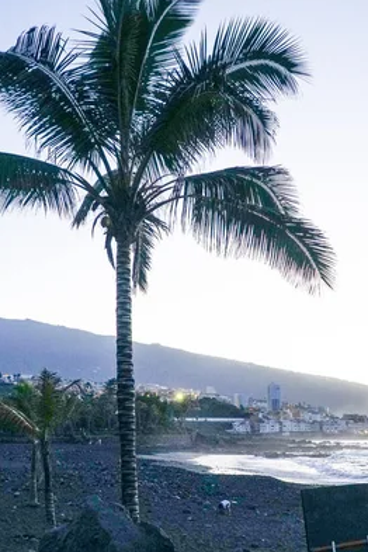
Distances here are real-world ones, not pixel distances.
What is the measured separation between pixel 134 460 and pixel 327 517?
624 centimetres

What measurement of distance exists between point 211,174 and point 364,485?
740 centimetres

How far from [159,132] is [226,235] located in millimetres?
2004

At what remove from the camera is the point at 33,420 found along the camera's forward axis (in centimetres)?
1558

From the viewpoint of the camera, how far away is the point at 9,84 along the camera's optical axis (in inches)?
418

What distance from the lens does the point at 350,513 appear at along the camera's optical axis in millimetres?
3895

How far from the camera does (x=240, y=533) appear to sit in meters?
16.8

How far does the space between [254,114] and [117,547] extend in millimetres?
8561

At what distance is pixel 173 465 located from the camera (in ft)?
165

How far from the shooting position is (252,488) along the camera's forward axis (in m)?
31.8

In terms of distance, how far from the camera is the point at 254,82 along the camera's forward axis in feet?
35.8

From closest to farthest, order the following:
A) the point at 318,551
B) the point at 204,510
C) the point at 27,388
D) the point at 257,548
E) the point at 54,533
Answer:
the point at 318,551, the point at 54,533, the point at 257,548, the point at 27,388, the point at 204,510

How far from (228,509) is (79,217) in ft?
39.7

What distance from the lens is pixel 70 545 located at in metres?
4.25

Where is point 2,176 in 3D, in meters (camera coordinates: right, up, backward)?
(-2.61, 1.43, -10.22)

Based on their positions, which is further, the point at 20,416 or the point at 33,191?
the point at 20,416

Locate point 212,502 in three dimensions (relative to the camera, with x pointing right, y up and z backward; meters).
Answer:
(1.02, -8.03, -24.83)

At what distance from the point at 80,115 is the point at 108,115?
45 centimetres

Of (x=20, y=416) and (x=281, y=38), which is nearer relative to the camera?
(x=281, y=38)

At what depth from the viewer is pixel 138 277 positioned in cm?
1499

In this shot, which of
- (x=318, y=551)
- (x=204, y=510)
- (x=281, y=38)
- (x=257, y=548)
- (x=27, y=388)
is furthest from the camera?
(x=204, y=510)

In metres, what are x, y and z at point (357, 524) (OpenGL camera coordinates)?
(0.97, -1.39, -3.90)

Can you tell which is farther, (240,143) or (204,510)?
(204,510)
